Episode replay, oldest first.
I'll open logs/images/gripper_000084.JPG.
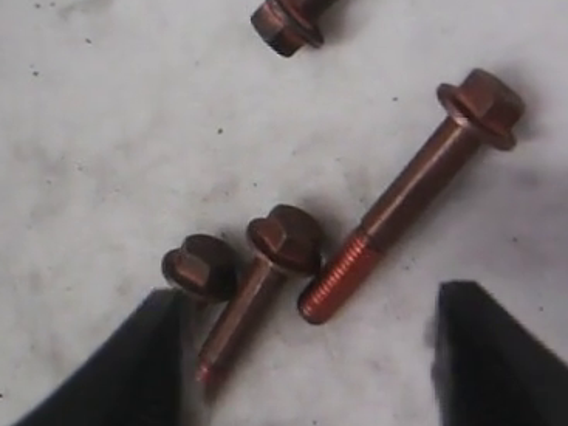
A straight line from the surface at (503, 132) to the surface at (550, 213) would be 2.3 centimeters long.
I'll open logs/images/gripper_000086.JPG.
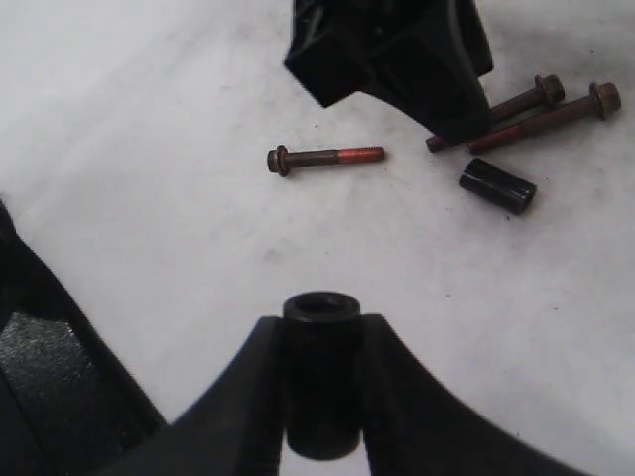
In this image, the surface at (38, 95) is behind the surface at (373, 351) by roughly 35.0 centimeters.
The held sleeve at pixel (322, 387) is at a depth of 10.4 centimeters.
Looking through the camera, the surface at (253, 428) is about 7.2 centimeters away.
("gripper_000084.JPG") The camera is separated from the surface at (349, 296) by 18.5 centimeters.
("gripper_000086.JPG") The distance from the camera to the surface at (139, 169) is 37.0 centimeters.
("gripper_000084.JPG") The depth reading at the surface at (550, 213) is 16.6 centimeters.
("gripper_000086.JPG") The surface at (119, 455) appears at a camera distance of 28.7 centimeters.
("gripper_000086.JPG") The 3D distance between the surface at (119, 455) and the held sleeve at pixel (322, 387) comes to 24.1 centimeters.
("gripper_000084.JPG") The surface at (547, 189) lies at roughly 16.6 centimeters from the camera.
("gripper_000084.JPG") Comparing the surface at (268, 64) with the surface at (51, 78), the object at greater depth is the surface at (51, 78).
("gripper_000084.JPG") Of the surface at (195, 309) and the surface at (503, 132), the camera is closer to the surface at (503, 132).
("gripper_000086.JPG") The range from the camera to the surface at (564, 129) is 26.1 centimeters.
